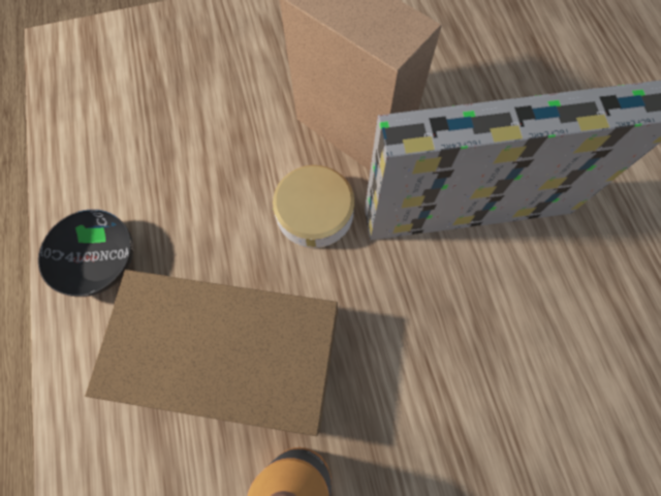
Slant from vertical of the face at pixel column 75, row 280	57°
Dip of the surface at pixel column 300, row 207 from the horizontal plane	0°
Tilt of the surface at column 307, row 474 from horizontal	59°
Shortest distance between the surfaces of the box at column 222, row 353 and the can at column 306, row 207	63mm
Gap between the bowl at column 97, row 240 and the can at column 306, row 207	148mm
